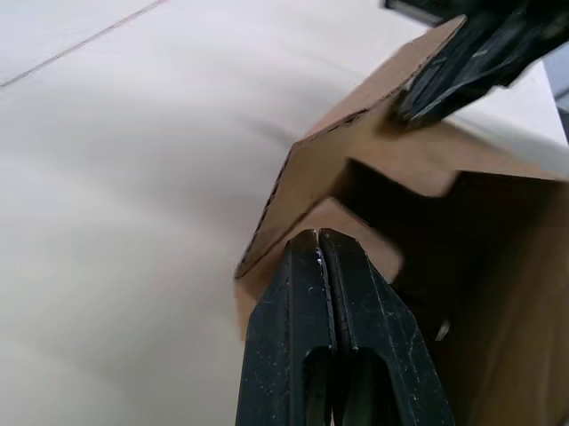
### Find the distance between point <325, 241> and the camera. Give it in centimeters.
8.0 cm

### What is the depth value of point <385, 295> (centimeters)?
6.7 cm

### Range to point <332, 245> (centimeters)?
7.8 cm

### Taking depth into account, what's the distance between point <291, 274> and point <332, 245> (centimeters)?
1.3 cm

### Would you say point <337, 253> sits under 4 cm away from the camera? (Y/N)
N

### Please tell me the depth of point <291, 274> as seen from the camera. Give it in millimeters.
70 mm

